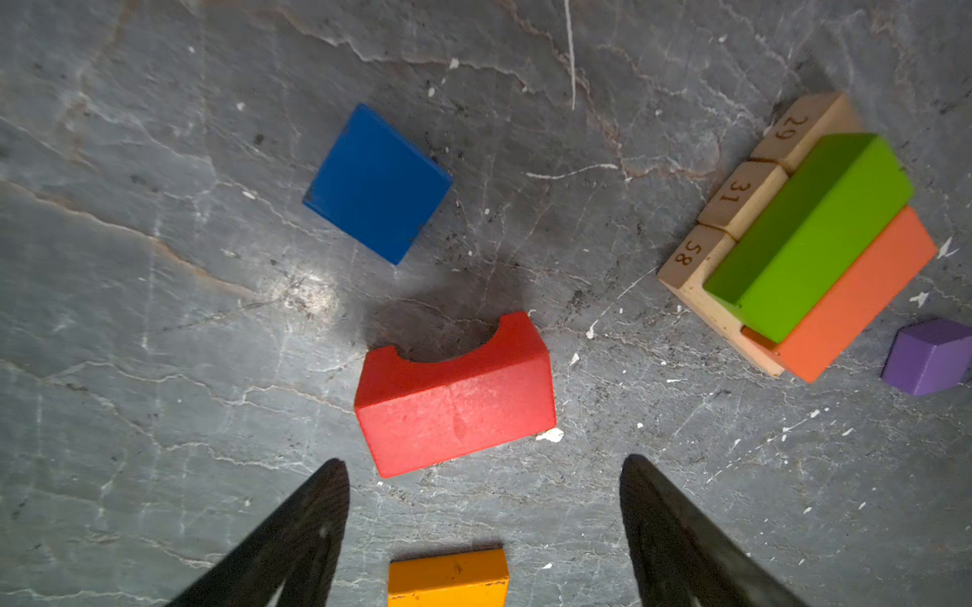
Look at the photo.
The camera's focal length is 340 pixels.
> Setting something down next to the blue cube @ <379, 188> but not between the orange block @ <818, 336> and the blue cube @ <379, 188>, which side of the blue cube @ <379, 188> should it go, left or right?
Left.
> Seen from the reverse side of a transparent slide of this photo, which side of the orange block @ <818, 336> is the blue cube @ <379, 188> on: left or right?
Right.
